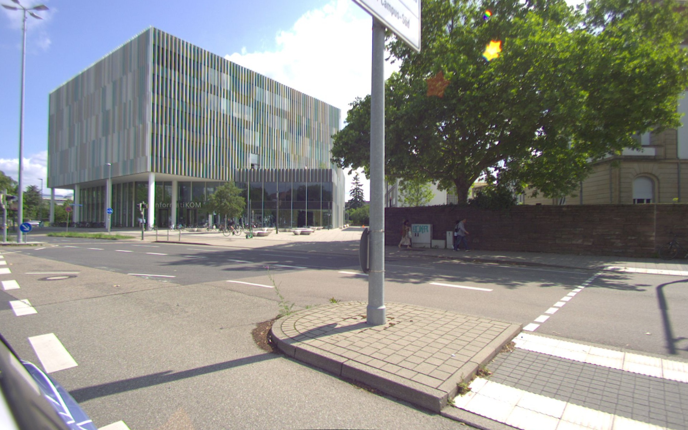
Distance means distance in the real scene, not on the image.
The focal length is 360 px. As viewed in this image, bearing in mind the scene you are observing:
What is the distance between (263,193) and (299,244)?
3830 cm

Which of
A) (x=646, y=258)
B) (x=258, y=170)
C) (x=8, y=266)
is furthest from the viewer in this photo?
(x=258, y=170)

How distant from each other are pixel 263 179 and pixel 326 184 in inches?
429

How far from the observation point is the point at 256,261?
1406cm

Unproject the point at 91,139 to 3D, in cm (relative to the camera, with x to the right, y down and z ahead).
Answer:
(-4304, -1246, 6214)

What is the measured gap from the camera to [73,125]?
67.5m

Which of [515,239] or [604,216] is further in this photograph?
[515,239]

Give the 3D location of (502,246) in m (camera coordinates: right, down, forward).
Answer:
(8.44, 1.64, 18.44)

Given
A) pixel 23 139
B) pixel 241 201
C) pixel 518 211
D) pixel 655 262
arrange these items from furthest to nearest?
pixel 241 201 → pixel 23 139 → pixel 518 211 → pixel 655 262

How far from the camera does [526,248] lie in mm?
17898

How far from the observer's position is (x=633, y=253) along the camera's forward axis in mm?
15633

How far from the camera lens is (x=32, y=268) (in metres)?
10.9

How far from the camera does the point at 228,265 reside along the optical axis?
469 inches

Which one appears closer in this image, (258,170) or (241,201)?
(241,201)

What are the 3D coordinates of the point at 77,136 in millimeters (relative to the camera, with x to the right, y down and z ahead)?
(-48539, -13909, 66373)

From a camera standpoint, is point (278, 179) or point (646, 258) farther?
point (278, 179)

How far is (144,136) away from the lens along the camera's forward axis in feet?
166

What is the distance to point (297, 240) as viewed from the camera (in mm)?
28607

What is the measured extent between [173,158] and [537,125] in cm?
5037

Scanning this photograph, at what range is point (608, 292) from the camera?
302 inches

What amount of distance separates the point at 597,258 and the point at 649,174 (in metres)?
16.5

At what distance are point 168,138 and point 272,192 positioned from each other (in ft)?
57.9

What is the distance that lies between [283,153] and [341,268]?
61.4 metres
